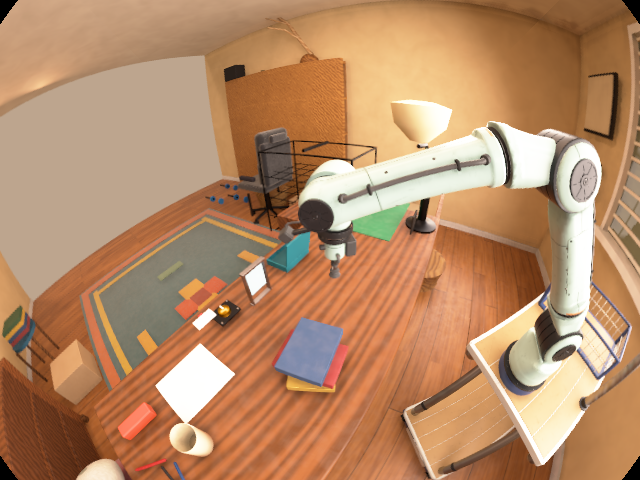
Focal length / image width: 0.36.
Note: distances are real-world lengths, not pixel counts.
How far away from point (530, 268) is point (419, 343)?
76.46 inches

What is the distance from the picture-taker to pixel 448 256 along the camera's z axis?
92.32 inches

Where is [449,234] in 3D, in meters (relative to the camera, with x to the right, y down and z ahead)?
(1.682, -0.071, 2.701)

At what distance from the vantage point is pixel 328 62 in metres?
2.359

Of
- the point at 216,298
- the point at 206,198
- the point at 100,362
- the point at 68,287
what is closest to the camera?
the point at 216,298

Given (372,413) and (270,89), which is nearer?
(372,413)

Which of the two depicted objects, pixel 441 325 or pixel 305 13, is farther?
pixel 305 13

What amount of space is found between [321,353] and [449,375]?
1228mm

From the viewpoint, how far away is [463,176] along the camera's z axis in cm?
22.1

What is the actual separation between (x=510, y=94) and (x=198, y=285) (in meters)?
3.943

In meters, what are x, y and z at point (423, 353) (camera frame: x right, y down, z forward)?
(0.761, 0.835, 1.454)

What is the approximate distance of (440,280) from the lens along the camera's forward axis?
2056 mm

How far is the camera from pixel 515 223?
7.427 ft

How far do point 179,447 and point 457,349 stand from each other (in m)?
1.806

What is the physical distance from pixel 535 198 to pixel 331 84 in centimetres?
296.6

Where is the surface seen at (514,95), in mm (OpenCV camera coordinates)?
(2142, -1592, 1560)

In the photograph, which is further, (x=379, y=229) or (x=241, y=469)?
(x=379, y=229)

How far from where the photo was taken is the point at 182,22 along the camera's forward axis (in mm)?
1605

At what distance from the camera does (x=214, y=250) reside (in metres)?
2.611

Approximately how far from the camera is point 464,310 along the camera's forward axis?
1720 mm

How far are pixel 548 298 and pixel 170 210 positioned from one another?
487.9cm

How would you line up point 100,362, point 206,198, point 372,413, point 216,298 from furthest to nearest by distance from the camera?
point 206,198 → point 100,362 → point 372,413 → point 216,298

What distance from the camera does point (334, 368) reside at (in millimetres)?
673
